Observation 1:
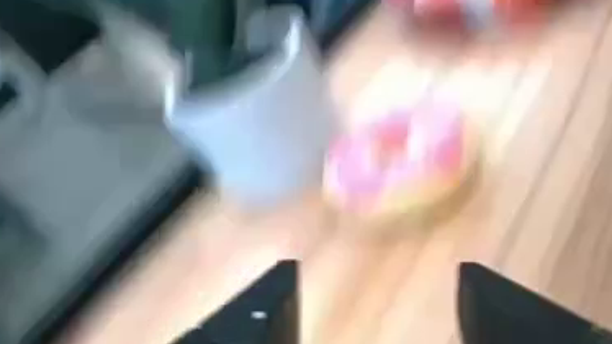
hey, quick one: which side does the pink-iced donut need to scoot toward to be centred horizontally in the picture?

left

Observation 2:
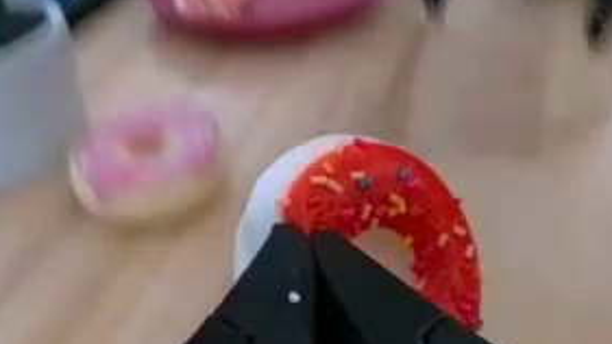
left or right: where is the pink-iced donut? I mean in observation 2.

left

